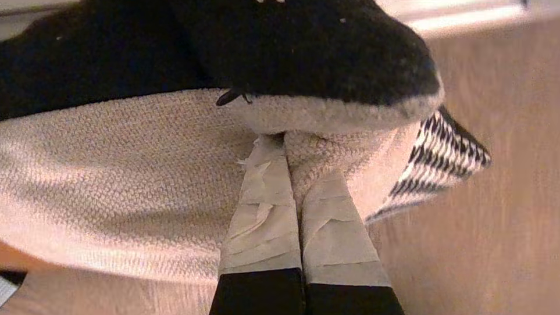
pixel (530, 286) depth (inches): 39.3
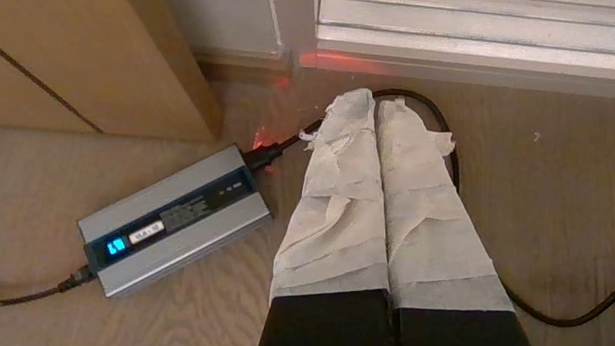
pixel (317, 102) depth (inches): 31.1
